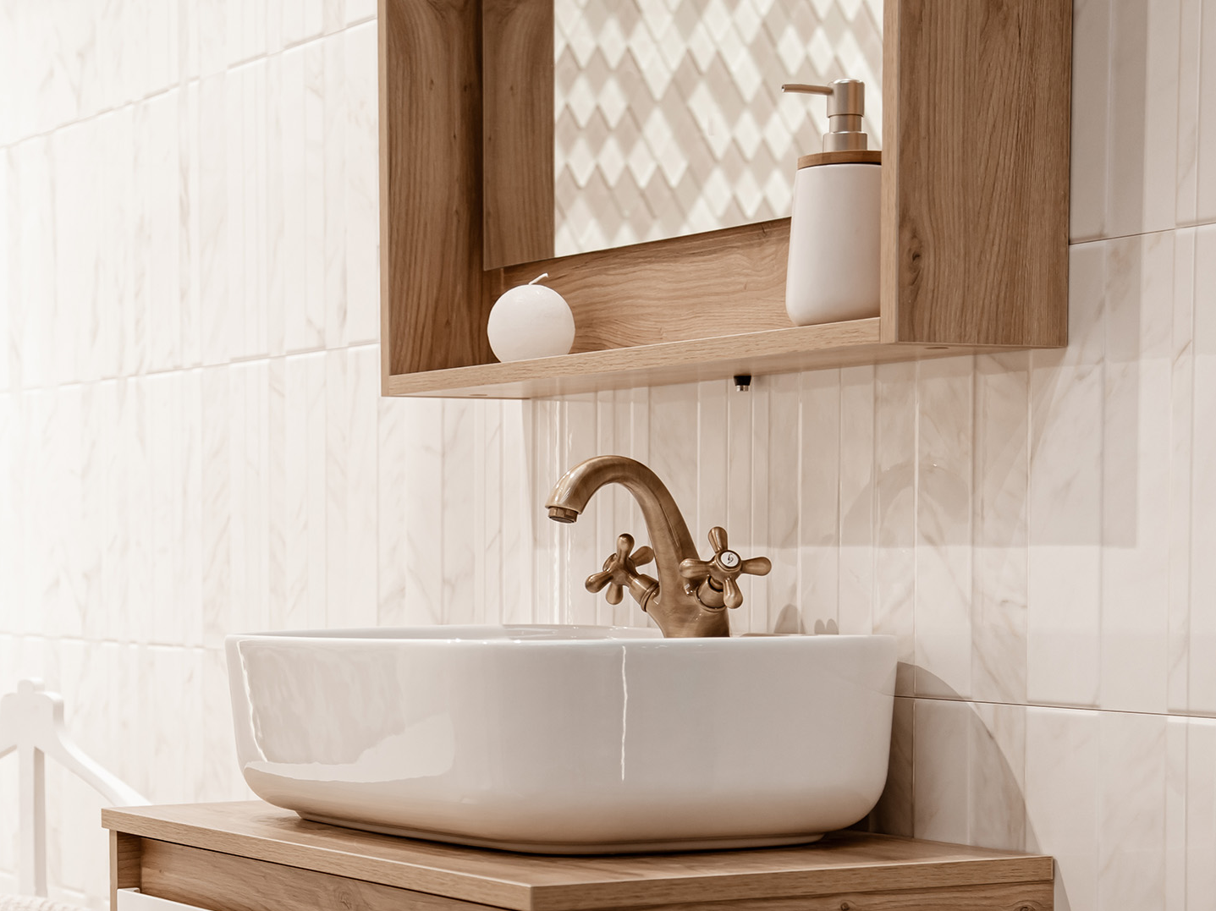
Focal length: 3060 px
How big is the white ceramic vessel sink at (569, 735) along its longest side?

0.43 m

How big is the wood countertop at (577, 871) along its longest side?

0.63 m

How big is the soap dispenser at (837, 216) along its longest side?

0.16 m

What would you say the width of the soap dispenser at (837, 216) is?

0.06 m

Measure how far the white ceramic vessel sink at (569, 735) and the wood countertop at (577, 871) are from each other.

0.09 m

